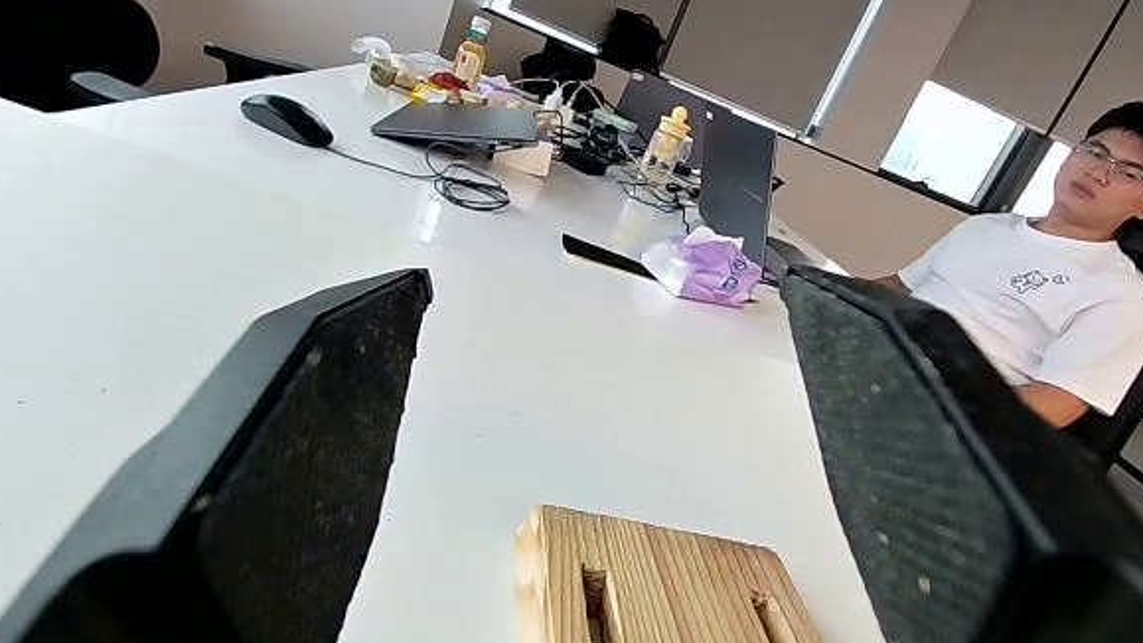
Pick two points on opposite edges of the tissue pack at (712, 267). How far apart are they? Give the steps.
Real size ~ 14.1 cm
Edge pixels: (651, 250), (759, 281)
Size in pixels = sqrt((759 - 651)**2 + (281 - 250)**2) = 112 px
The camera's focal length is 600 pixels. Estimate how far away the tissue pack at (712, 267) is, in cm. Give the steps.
Depth = focal length * real size / size in pixels = 600 * 14.1 / 112 = 75.5 cm
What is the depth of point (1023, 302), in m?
1.193
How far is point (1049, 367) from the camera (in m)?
1.120
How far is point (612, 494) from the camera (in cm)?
34.2
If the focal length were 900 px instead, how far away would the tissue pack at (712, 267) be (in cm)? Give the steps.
Depth = focal length * real size / size in pixels = 900 * 14.1 / 112 = 113.3 cm
